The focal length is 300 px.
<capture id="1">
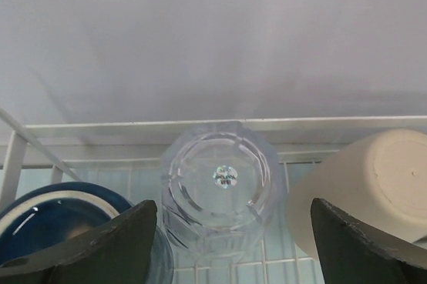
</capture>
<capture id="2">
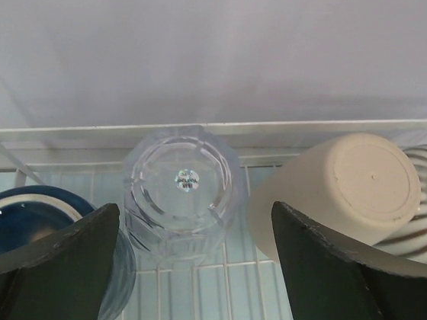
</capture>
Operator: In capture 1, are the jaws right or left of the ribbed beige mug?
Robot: Left
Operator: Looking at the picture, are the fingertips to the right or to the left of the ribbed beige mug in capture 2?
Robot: Left
